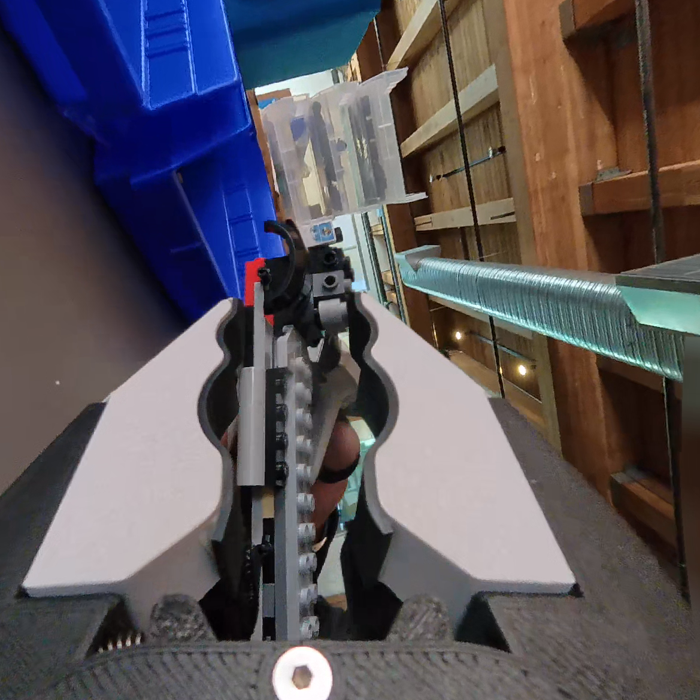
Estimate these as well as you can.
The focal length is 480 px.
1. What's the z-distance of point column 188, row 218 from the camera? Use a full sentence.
In camera coordinates, point column 188, row 218 has a depth of 0.301 meters.
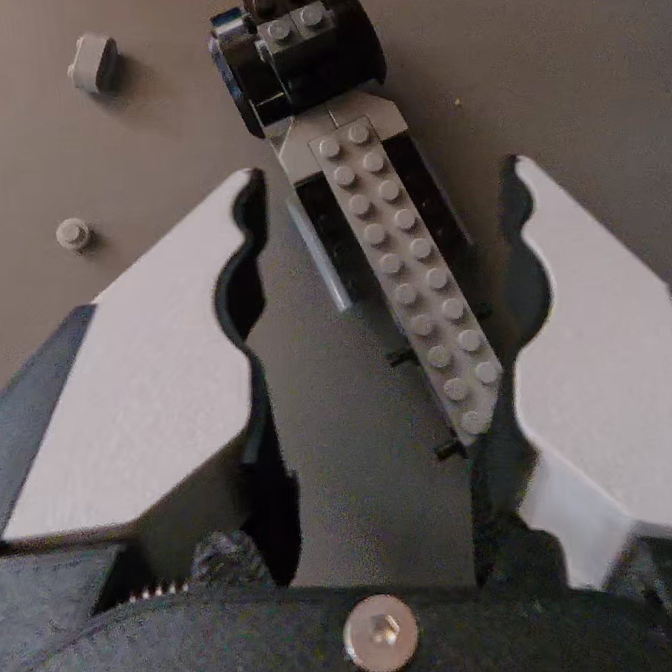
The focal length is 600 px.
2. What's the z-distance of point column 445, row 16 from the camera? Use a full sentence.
In camera coordinates, point column 445, row 16 has a depth of 0.157 meters.
